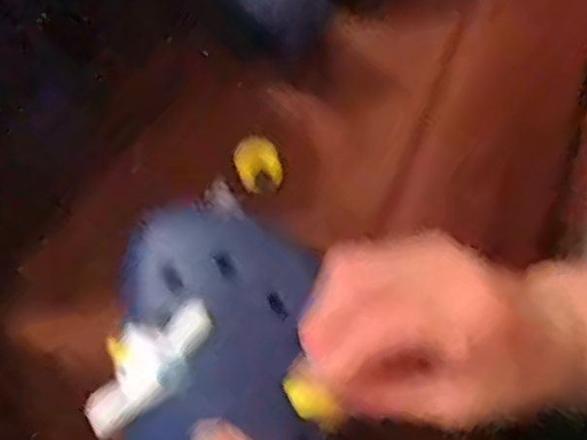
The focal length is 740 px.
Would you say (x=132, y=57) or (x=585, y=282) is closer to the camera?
(x=585, y=282)

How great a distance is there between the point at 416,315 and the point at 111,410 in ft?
0.430

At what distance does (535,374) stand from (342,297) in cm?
8.7

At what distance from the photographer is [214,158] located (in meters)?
0.427

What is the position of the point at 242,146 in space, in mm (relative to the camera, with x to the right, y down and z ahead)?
(-29, -42, 425)

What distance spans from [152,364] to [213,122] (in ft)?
0.538

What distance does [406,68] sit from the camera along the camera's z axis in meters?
0.463

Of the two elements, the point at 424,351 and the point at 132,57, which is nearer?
the point at 424,351

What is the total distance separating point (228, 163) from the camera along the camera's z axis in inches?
16.80

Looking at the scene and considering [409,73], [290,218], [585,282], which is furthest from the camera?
[409,73]

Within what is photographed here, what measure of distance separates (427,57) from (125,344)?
0.865 feet

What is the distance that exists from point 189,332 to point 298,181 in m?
0.138

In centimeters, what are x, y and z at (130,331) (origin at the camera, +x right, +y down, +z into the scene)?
(-7.2, 5.0, 32.8)

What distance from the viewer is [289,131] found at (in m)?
0.429

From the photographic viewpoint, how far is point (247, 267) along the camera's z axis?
344 millimetres

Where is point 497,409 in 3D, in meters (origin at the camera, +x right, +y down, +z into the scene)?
(0.084, 0.078, 0.305)

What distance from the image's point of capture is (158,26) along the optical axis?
1.377ft

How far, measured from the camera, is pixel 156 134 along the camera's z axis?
425 millimetres

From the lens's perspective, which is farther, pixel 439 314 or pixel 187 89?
pixel 187 89

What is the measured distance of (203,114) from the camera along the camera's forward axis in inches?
16.78

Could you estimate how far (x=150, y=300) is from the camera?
33.6 cm

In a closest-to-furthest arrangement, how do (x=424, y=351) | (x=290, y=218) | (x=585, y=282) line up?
(x=424, y=351), (x=585, y=282), (x=290, y=218)

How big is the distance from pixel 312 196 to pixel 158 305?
12.5 centimetres
